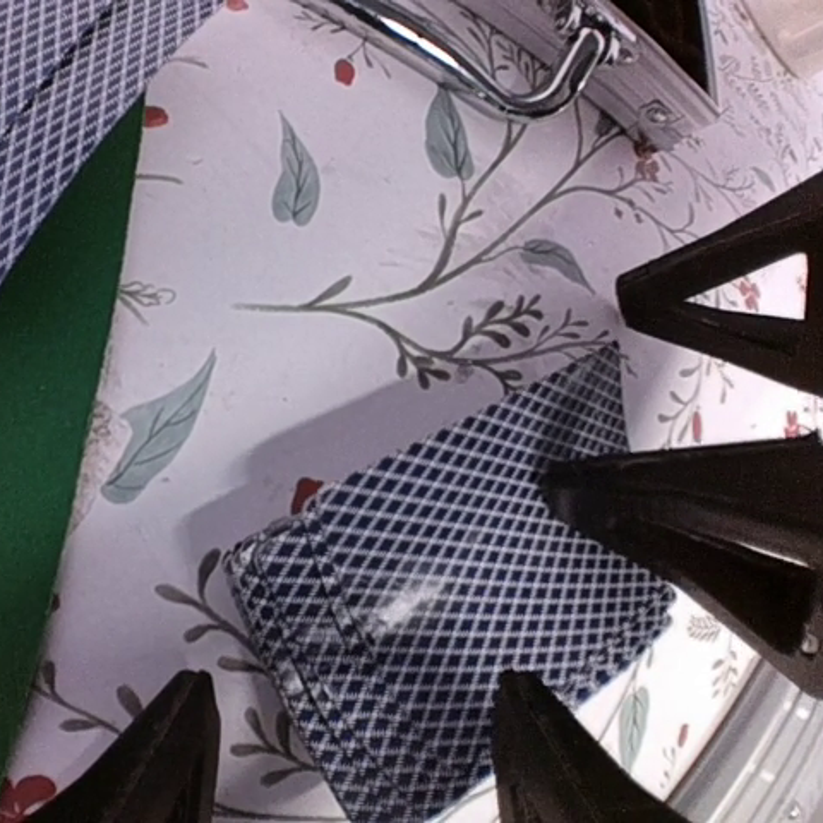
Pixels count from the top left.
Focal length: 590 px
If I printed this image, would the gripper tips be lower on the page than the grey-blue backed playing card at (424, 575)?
yes

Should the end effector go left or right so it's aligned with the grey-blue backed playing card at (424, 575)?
right

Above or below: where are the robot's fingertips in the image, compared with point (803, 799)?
above

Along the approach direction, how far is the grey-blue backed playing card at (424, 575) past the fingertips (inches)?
0.7

